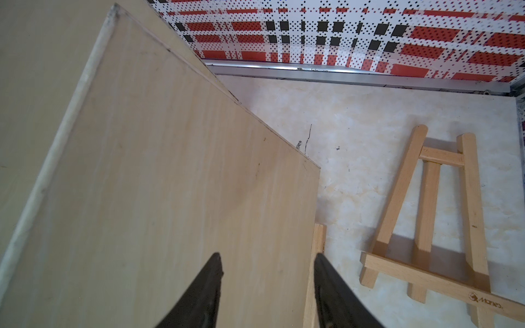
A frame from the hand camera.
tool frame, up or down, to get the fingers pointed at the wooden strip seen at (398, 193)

down

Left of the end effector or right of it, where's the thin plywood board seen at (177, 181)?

left

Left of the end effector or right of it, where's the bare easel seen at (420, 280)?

right

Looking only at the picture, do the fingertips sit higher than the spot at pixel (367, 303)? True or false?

true

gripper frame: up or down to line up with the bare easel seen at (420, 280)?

down

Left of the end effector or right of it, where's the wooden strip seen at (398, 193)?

right

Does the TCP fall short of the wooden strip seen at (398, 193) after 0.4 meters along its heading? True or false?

false

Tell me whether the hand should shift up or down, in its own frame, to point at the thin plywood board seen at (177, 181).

up

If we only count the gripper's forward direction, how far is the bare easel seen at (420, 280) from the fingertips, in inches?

4.2 inches

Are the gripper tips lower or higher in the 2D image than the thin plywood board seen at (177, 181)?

lower

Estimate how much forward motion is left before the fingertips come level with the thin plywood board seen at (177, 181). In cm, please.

3.7 centimeters

